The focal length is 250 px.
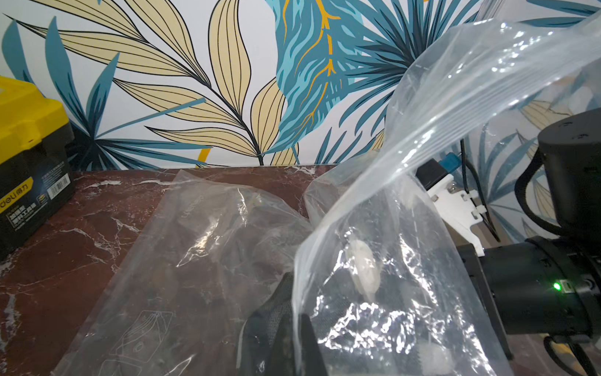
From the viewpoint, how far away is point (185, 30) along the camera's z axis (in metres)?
0.43

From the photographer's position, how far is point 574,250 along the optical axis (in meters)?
0.17

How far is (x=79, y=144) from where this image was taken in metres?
0.46

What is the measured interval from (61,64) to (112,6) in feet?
0.40

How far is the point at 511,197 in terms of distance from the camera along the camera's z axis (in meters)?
0.64

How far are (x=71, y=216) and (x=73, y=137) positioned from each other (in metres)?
0.12

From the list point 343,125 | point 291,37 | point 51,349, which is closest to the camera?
point 51,349

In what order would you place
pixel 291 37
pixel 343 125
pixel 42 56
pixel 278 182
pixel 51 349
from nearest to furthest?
pixel 51 349, pixel 42 56, pixel 291 37, pixel 278 182, pixel 343 125

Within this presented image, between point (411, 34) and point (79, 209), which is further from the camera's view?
point (411, 34)

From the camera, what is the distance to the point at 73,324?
0.30 meters

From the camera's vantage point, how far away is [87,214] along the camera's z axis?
0.41 metres

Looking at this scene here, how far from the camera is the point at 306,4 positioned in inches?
19.07

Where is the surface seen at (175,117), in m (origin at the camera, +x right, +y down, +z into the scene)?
(-0.260, -0.138, 0.507)

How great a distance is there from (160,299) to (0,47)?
0.42 meters

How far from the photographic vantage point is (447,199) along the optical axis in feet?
0.71

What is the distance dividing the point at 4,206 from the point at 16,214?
2.3 centimetres

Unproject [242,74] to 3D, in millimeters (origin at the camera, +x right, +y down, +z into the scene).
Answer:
(-123, -222, 512)

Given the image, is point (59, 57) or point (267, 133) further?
point (267, 133)

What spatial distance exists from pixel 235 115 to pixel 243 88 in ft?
0.20

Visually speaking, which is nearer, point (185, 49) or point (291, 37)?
point (185, 49)

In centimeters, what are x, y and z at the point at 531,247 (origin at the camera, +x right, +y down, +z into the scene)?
(16.9, 4.0, 18.6)

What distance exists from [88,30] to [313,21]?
1.299ft

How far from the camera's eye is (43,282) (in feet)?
1.05
